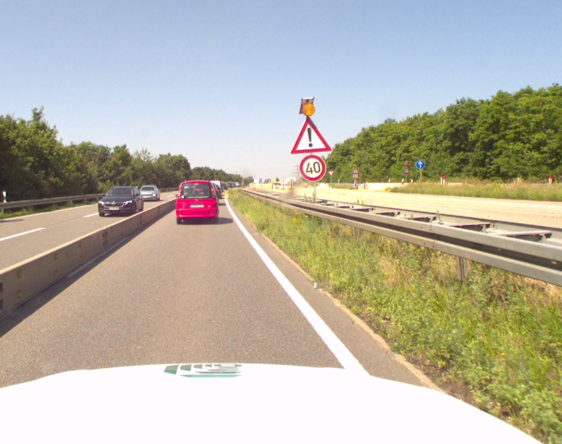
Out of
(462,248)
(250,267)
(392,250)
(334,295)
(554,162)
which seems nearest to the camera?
(462,248)

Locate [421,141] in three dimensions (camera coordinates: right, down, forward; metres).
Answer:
(18.44, -11.03, 69.67)

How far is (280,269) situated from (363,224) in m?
1.58

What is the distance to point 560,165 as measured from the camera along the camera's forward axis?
48.7 meters

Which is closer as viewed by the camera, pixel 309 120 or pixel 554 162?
pixel 309 120

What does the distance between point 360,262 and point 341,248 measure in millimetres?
2670

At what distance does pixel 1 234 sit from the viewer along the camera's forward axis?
46.1ft

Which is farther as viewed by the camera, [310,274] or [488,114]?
[488,114]

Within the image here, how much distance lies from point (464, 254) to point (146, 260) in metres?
6.17

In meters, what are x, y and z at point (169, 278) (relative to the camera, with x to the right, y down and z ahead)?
(-1.86, 0.90, 7.65)

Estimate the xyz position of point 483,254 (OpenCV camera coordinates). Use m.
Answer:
(1.84, 0.28, 4.98)

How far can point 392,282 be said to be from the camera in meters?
6.23

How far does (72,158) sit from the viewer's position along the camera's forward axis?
4688 centimetres

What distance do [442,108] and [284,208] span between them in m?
59.7

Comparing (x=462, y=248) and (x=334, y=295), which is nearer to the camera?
(x=462, y=248)

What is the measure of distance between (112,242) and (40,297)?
5.42 meters

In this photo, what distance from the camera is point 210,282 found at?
7.44 meters

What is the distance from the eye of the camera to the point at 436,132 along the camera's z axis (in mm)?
64890

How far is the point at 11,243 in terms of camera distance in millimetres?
12020

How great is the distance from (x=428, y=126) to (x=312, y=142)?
5899 cm

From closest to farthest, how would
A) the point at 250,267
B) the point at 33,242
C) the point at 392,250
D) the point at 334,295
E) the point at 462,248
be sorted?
1. the point at 462,248
2. the point at 334,295
3. the point at 392,250
4. the point at 250,267
5. the point at 33,242

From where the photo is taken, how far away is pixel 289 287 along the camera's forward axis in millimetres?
7098

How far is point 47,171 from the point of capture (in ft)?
112
